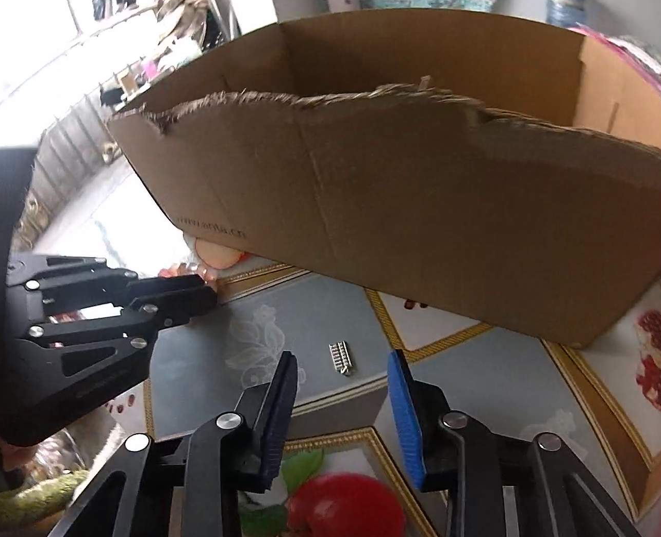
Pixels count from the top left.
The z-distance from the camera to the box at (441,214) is 102 mm.
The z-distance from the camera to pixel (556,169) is 66 mm.
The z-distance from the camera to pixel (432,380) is 135 mm.
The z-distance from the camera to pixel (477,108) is 66 mm.
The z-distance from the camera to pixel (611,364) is 110 mm.
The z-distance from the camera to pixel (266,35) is 240 mm.
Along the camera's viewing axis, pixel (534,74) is 188 mm out.
